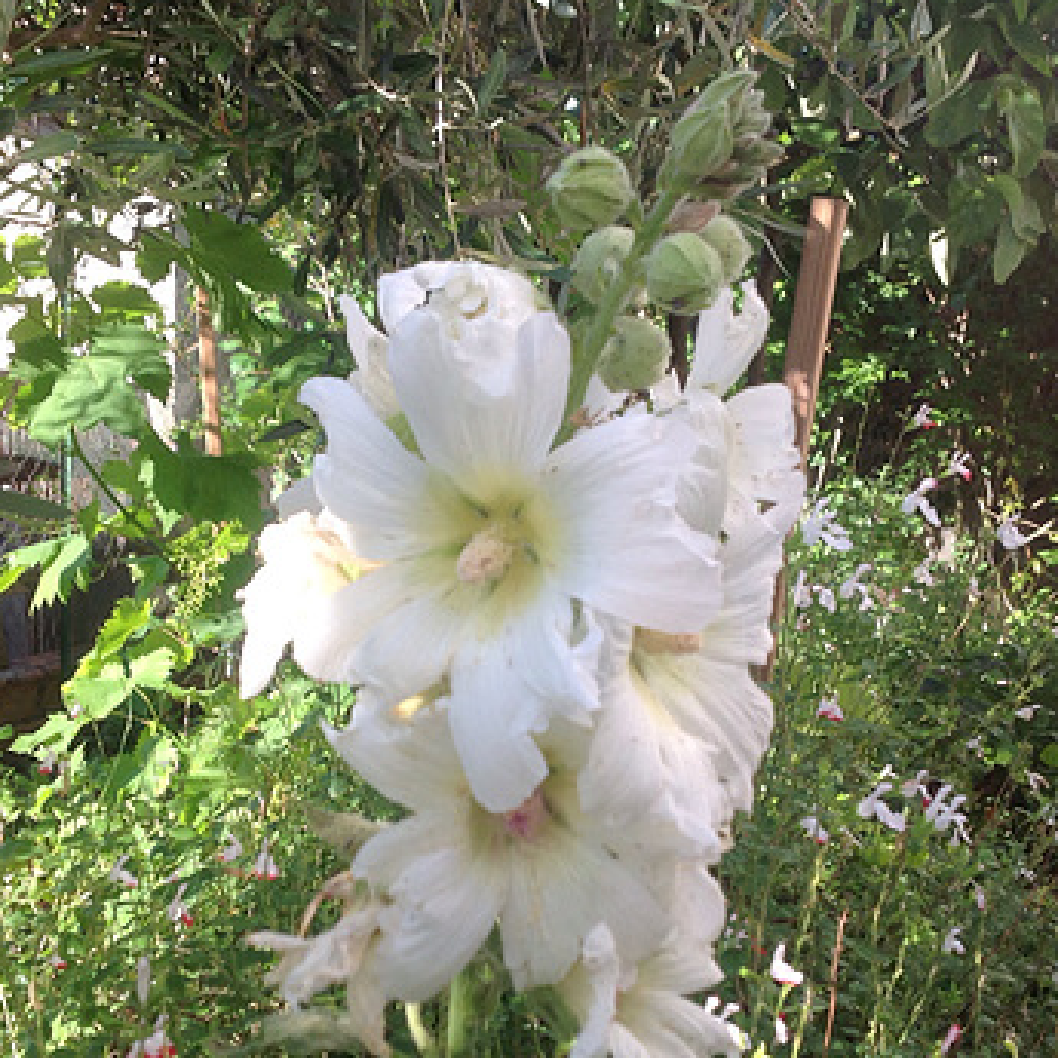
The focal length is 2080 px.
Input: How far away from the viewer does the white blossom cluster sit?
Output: 17.1 inches
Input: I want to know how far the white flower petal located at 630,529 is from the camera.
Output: 17.2 inches
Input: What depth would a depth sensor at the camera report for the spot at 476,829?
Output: 18.3 inches
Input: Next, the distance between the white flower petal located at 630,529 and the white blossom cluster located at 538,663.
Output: 1.4 inches
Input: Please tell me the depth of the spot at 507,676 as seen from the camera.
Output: 17.2 inches
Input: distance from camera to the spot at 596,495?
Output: 17.7 inches
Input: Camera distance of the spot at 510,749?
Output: 16.8 inches
